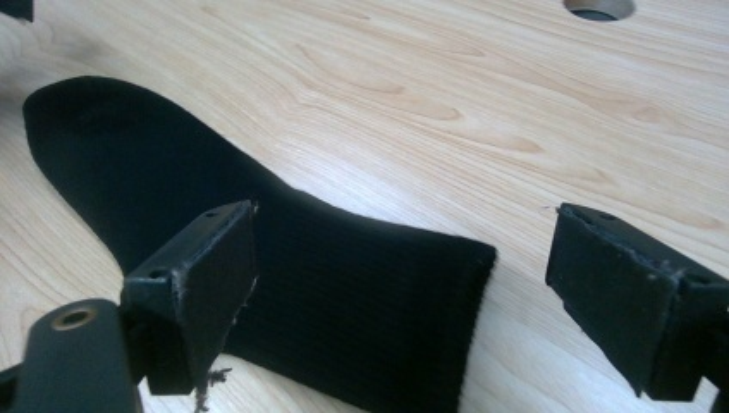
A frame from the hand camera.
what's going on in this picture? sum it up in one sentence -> a black sock is lying on a light wood-look surface, with a gripper's two dark jaws open above it.
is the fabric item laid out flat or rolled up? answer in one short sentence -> it's laid out flat.
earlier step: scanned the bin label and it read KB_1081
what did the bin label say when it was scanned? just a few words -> it read KB_1081
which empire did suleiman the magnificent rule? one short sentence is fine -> he ruled the ottoman empire.
Relative to the camera, is point column 385, row 24 nearer than the sock at pixel column 344, row 291? (yes/no) -> no
Depth to point column 647, row 317, please. I need it in cm. Round it. -> 7 centimeters
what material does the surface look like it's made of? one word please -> wood
